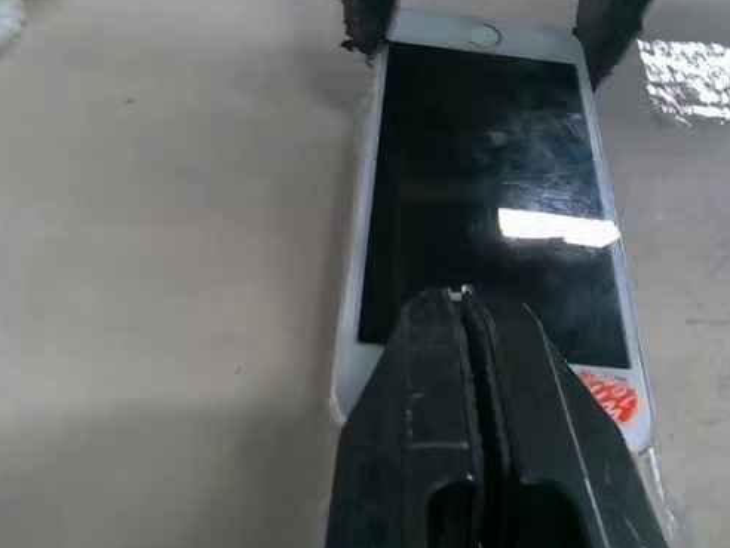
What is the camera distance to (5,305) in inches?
4.82

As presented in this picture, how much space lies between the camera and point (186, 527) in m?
0.097

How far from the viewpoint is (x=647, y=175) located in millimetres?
152

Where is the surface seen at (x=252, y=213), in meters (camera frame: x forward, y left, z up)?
(0.139, 0.026, 0.014)

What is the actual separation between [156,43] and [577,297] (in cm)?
14.6

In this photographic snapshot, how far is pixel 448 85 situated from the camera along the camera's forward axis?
0.465 ft

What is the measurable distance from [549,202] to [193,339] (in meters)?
0.079

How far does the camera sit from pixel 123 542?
0.314ft

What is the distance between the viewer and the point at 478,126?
13.5cm

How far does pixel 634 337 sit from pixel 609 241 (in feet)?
0.073

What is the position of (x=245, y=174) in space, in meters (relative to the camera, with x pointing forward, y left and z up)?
(0.147, 0.029, 0.025)

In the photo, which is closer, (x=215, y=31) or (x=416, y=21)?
(x=416, y=21)

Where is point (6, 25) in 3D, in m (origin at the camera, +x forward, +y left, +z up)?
(0.178, 0.105, 0.073)

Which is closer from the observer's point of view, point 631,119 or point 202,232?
point 202,232

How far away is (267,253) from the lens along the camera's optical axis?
132 mm

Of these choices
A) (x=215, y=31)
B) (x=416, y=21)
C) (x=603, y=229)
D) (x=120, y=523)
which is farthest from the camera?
(x=215, y=31)

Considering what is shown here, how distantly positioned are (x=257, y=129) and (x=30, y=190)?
0.056 m

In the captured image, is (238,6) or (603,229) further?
(238,6)

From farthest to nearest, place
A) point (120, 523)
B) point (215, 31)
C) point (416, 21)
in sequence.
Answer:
point (215, 31)
point (416, 21)
point (120, 523)

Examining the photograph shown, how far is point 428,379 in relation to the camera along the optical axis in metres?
0.068

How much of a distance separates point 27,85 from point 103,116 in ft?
0.089

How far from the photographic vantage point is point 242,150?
0.152 metres

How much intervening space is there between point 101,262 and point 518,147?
0.313ft
